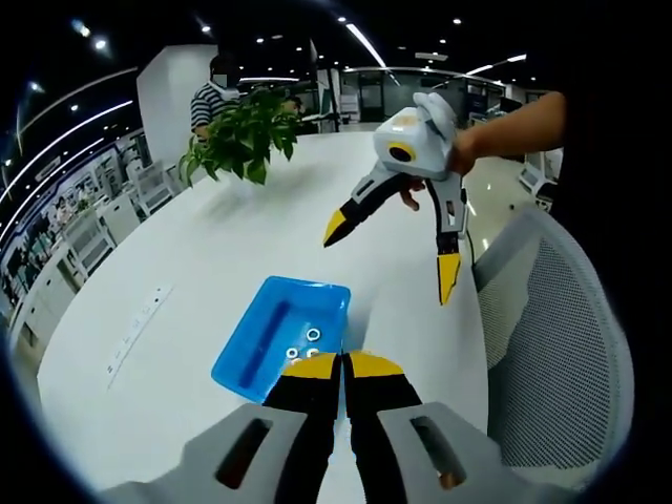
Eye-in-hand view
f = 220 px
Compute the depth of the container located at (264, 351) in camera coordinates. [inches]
~10.4in
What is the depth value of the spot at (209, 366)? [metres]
~0.243m
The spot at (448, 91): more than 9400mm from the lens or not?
no
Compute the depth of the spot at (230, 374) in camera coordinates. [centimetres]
~21.1cm
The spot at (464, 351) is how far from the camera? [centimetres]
~23.6cm
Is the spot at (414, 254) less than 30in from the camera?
yes
